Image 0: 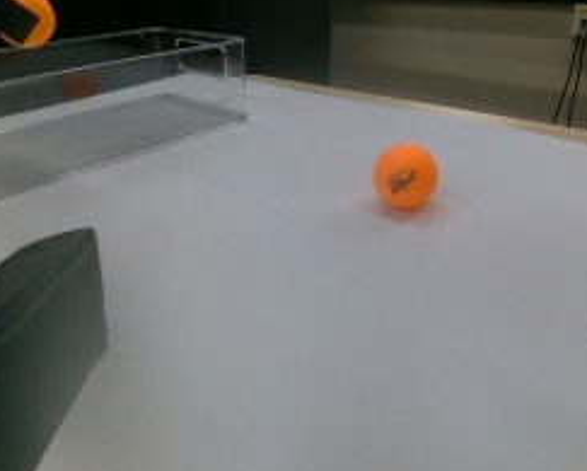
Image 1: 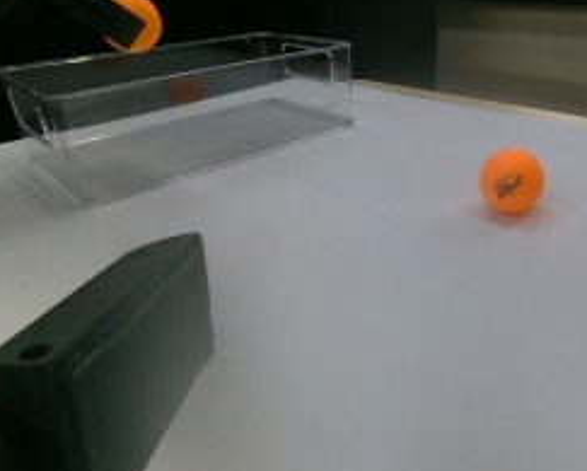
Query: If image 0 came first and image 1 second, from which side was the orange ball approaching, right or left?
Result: left
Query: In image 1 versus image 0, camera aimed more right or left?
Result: left
